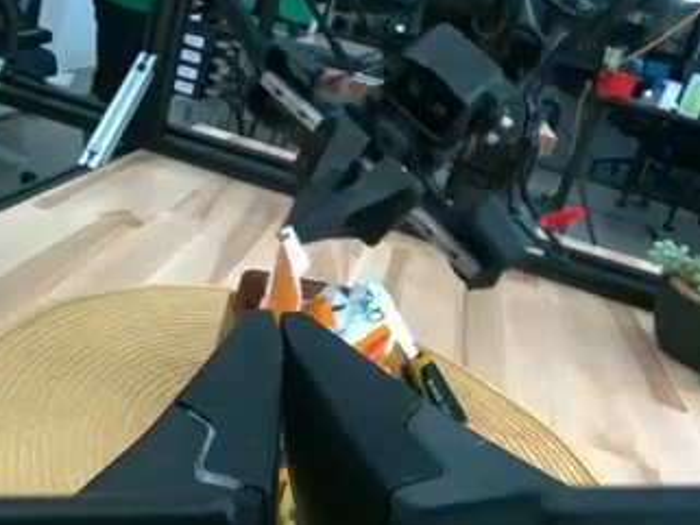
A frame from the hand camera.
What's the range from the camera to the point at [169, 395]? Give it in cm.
38.6
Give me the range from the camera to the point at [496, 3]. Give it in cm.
42.1
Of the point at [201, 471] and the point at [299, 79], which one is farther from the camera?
point at [299, 79]
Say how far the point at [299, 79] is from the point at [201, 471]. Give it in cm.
37.9
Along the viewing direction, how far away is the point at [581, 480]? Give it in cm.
43.4
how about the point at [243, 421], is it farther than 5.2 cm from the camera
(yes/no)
yes
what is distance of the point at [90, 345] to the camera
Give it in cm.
40.6
